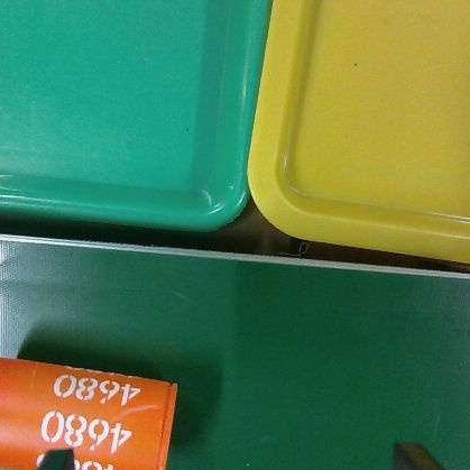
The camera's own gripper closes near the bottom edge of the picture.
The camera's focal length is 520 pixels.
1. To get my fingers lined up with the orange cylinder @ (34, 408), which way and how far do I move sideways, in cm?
Left by 7.6 cm.
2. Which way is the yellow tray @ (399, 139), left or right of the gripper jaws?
Right.
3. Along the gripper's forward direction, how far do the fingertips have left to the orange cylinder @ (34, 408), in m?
Approx. 0.051 m.
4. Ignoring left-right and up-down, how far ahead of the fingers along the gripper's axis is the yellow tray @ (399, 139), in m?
Approx. 0.146 m.
